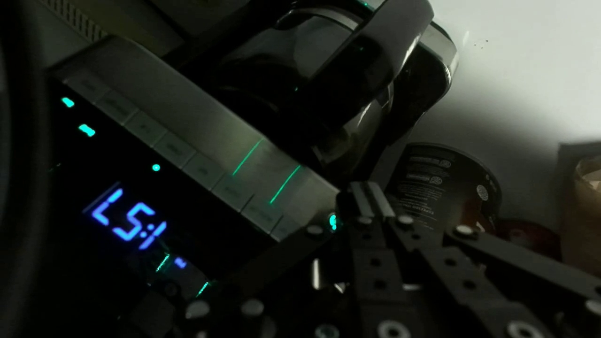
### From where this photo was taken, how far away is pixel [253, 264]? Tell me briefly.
Somewhere near 10.3 cm.

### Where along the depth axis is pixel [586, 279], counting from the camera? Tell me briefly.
Close to 9.7 cm.

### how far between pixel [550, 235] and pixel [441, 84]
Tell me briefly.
Around 24.0 cm, point to point.

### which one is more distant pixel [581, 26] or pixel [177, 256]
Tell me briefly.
Pixel [581, 26].

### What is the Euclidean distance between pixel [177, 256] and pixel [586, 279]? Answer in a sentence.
That's roughly 13.8 cm.

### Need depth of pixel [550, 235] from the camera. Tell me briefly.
Maybe 39.0 cm.

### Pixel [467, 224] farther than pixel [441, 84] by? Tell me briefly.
By about 4.4 cm.

